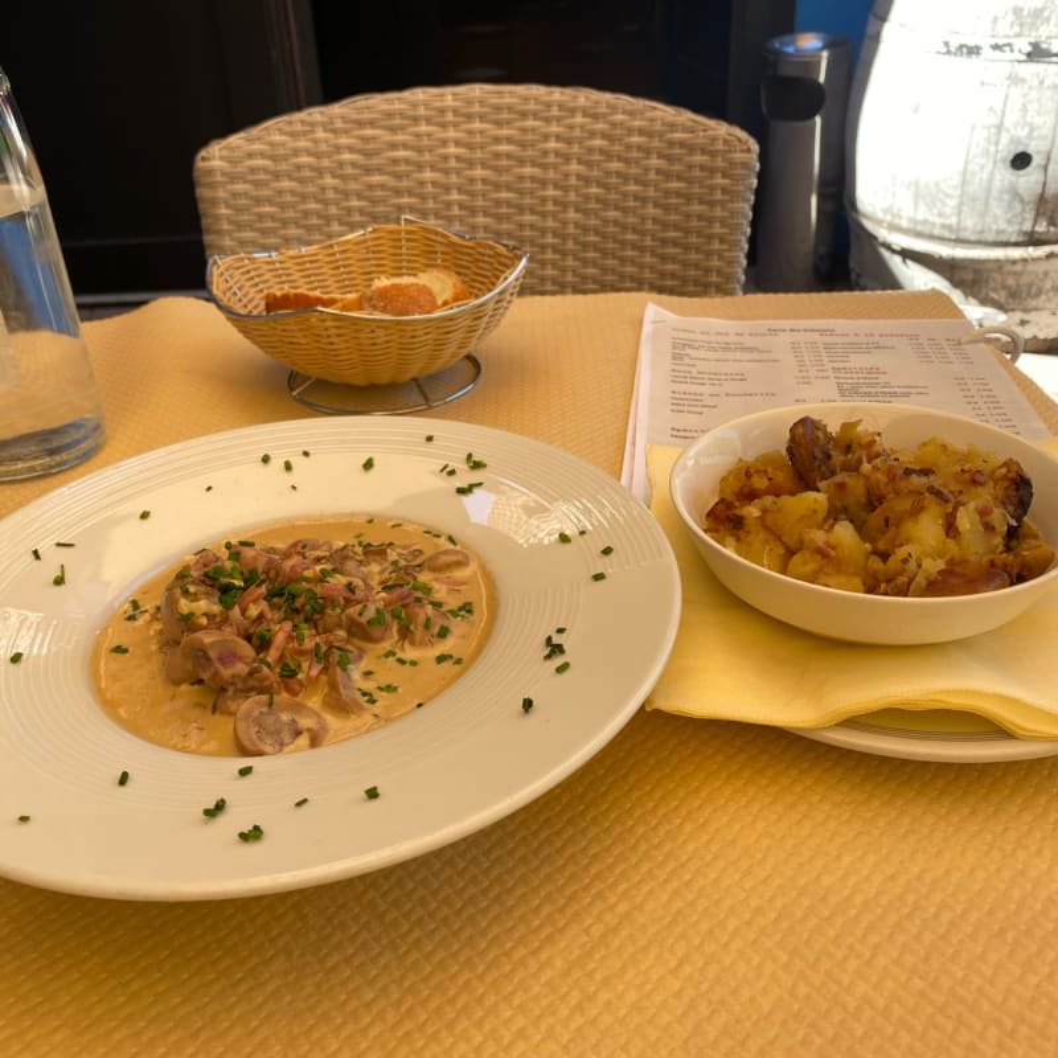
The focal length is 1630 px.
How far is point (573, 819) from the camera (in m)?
0.724
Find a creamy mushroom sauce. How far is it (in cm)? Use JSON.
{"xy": [292, 635], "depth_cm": 75.8}
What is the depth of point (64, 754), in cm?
71.2
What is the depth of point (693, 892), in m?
0.694
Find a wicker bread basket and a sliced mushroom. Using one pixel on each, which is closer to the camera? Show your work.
Wicker bread basket: pixel (368, 331), depth ~ 95.8 cm
Sliced mushroom: pixel (277, 725), depth ~ 72.3 cm
Comparison: 72.3 < 95.8
Closer: sliced mushroom
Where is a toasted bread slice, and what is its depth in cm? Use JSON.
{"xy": [298, 299], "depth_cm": 101.5}
